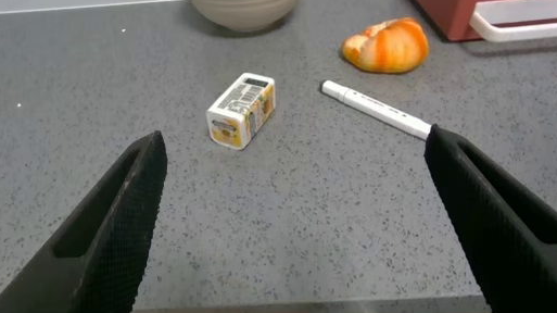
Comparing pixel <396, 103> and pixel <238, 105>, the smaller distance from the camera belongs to pixel <238, 105>.
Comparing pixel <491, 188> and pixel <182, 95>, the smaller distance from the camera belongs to pixel <491, 188>.
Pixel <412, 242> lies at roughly 11.1in from the camera.
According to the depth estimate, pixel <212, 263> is 10.9in from the camera.
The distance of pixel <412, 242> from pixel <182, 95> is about 12.2in.
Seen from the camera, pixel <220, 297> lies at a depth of 10.1in.
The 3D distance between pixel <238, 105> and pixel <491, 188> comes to 11.0in.
